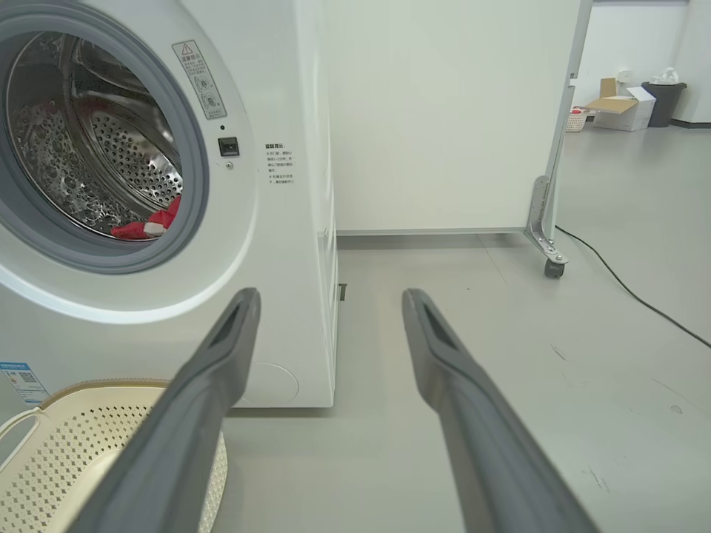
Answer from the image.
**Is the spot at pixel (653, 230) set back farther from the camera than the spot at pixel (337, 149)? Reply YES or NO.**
YES

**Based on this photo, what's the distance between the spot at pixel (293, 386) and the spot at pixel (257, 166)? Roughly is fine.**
around 14 inches

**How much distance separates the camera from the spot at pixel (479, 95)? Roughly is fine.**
around 36 inches

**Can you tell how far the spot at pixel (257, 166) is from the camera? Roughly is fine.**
around 16 inches

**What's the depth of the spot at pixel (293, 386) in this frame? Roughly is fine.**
around 23 inches

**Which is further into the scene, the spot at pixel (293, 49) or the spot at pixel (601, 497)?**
the spot at pixel (601, 497)

